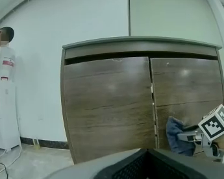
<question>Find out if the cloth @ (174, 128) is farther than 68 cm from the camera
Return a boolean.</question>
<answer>False</answer>
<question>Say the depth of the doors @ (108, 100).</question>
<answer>38.2 cm.</answer>
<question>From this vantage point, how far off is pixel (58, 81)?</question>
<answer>105.2 cm.</answer>
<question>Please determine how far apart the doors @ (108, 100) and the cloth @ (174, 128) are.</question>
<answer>27.8 cm.</answer>
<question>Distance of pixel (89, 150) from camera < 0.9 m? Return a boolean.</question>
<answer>True</answer>
